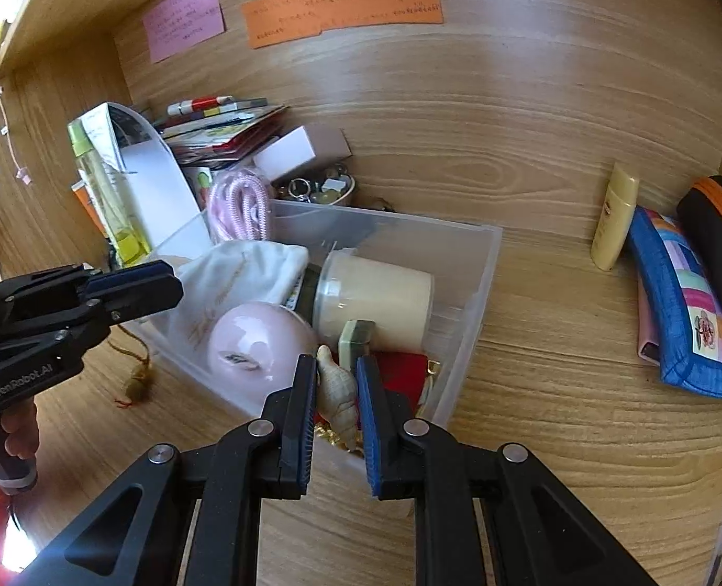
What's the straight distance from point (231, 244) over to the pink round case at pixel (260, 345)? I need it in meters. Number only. 0.093
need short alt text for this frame Robot gripper over a clear bin of small items on a wooden desk
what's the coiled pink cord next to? It's next to the white cloth pouch, at the back left of the clear bin.
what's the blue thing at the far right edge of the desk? a blue fabric pouch with a colourful patterned panel
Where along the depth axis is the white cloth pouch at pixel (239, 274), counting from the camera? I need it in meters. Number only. 0.203
